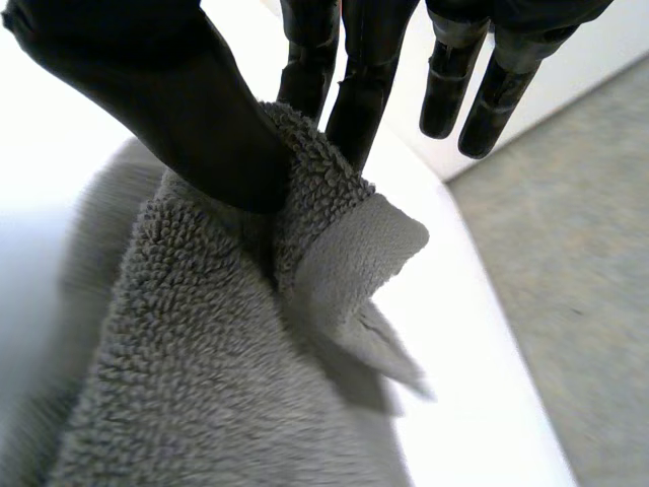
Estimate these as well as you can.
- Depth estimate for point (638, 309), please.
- About 542 millimetres
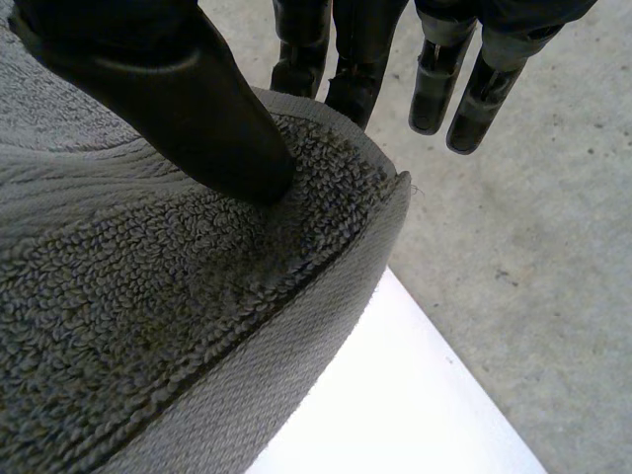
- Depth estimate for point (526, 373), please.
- About 462 millimetres
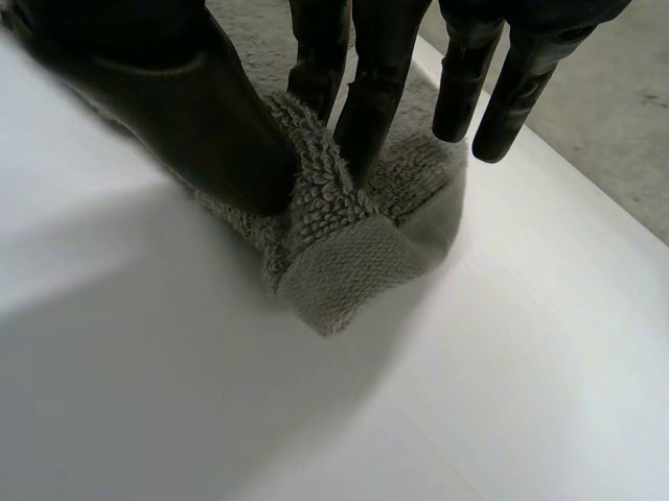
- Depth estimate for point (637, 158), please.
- About 504 millimetres
